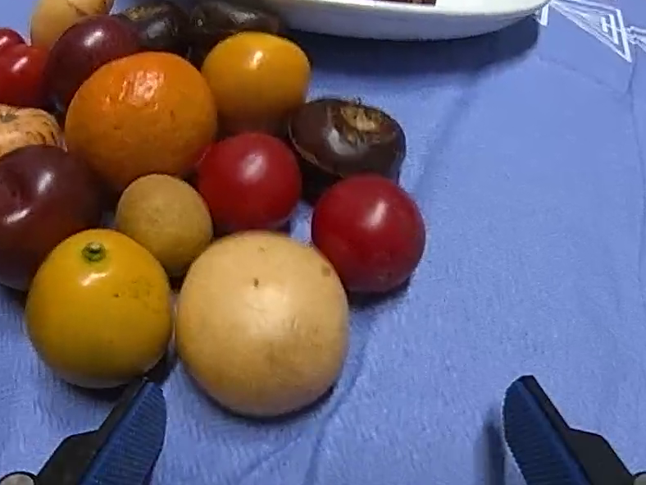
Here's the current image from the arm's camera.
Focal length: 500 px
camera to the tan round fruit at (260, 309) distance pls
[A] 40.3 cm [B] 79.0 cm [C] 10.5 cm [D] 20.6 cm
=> C
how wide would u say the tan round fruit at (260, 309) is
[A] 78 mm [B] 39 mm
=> B
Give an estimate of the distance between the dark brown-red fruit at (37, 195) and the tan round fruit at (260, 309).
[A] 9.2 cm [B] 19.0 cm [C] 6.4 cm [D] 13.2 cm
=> C
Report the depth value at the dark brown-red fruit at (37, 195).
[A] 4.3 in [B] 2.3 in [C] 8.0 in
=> A
